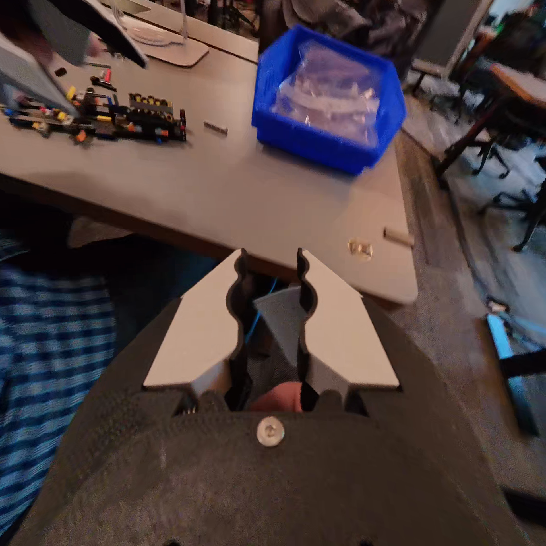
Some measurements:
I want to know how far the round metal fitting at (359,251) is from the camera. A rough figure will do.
30 centimeters

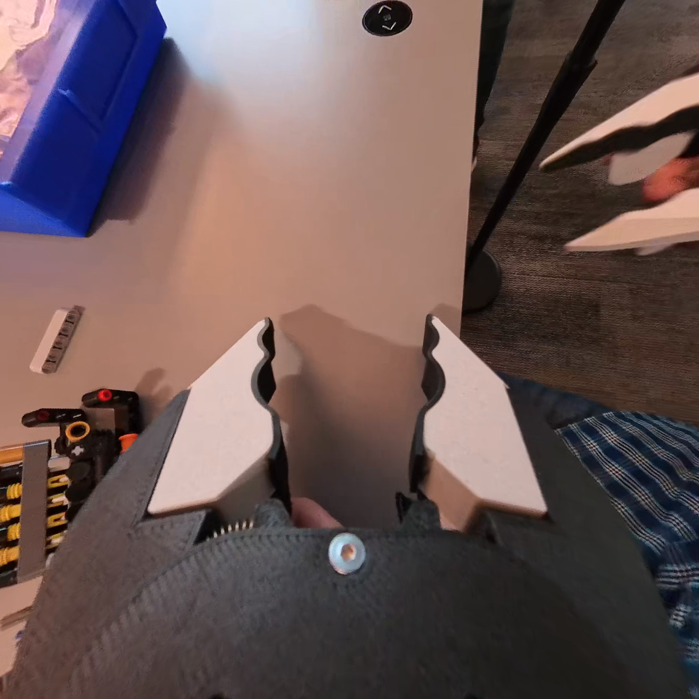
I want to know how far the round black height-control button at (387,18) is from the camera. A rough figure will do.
21 centimeters

